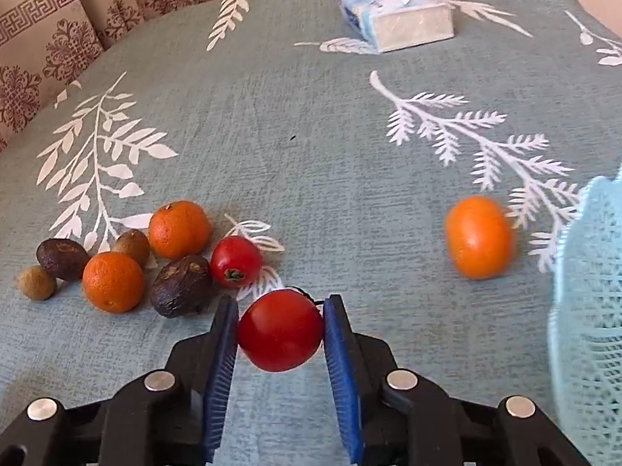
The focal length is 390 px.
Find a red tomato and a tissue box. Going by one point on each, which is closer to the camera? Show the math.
Red tomato: pixel (280, 331), depth ≈ 11.3 cm
Tissue box: pixel (393, 13), depth ≈ 33.7 cm
Compare the depths: 11.3 < 33.7
Closer to the camera: red tomato
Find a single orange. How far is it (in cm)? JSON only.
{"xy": [479, 237], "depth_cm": 16.7}
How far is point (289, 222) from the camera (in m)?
0.245
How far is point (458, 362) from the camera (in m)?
0.155
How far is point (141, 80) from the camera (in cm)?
47.8
